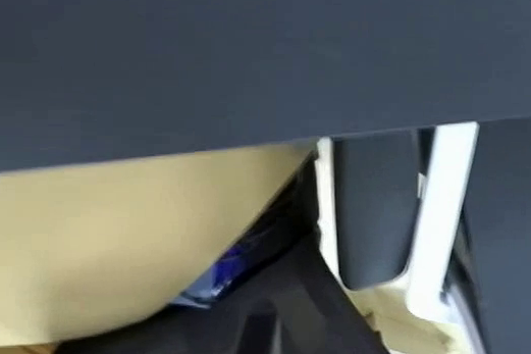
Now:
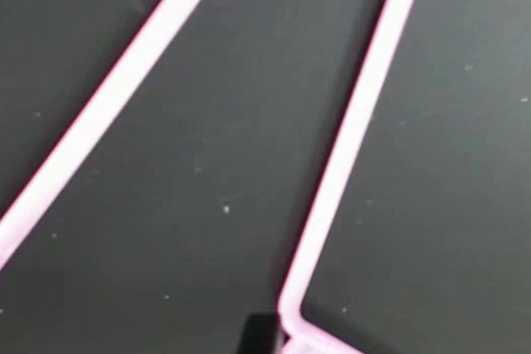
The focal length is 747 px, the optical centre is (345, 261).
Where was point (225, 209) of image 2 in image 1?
out of view
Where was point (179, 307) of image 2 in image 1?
out of view
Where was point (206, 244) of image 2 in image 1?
out of view
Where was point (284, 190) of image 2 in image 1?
out of view
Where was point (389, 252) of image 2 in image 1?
out of view
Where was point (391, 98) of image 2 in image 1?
out of view
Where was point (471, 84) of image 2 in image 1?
out of view
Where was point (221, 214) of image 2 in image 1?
out of view
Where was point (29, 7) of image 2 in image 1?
out of view
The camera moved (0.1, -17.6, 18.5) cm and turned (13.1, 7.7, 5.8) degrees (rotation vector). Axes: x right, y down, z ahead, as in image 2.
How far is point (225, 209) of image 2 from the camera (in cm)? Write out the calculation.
Same point in image 1: out of view, so can't triangulate
Depth by eye ≈ 22.6 cm
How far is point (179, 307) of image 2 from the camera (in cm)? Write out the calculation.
Same point in image 1: out of view, so can't triangulate
Depth by eye ≈ 23.5 cm
